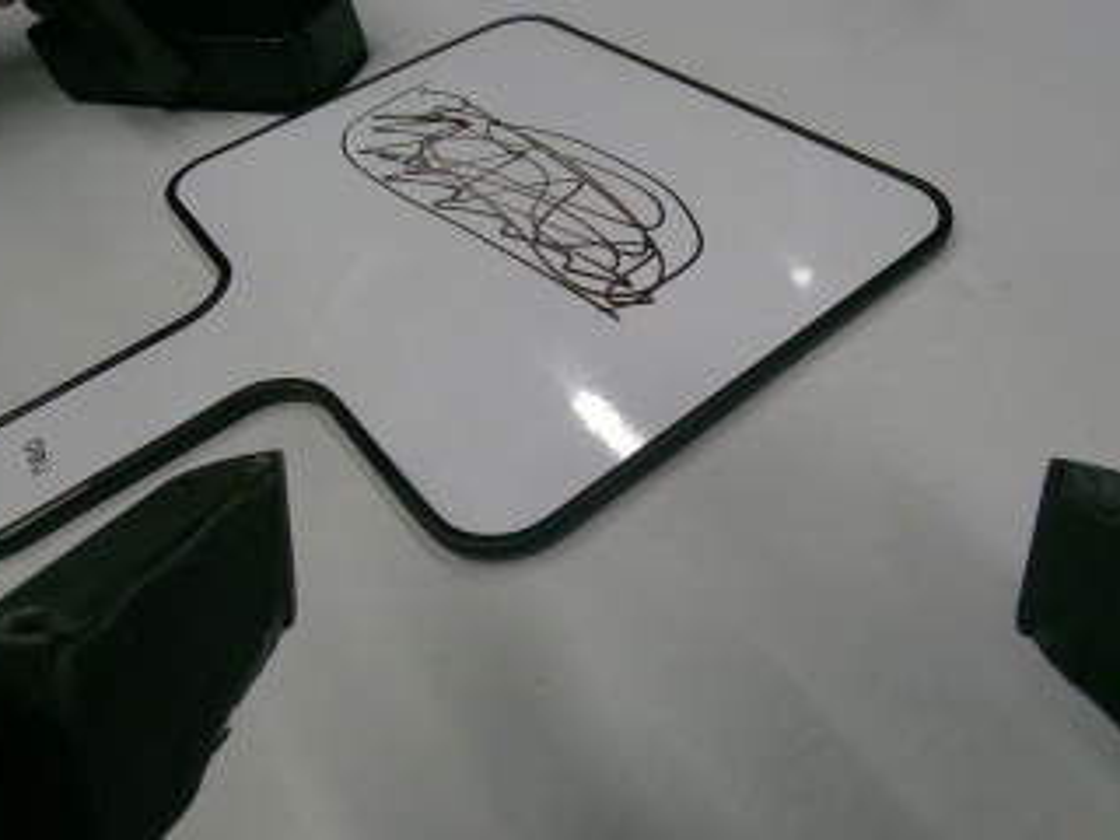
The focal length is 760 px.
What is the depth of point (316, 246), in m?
0.221
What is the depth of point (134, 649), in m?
0.064
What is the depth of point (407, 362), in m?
0.187
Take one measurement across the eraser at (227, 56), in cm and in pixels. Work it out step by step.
True span ≈ 12.7 cm
Edge pixels: (40, 56), (365, 56)
Apparent span = 365 − 40 = 325 px
